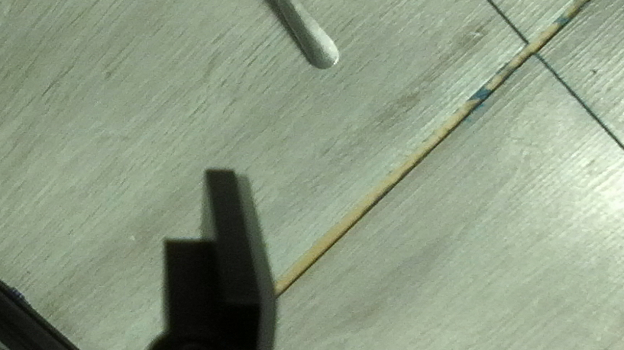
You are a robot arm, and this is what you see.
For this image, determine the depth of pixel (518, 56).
0.471 m

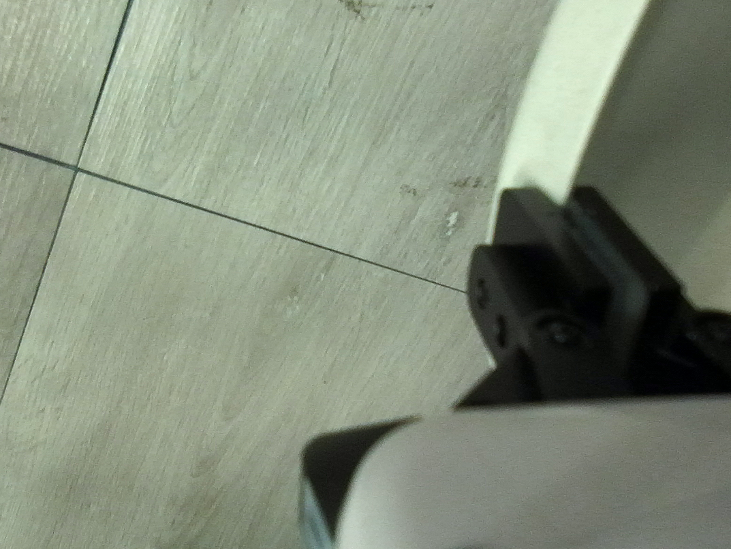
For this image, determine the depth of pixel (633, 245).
0.142 m

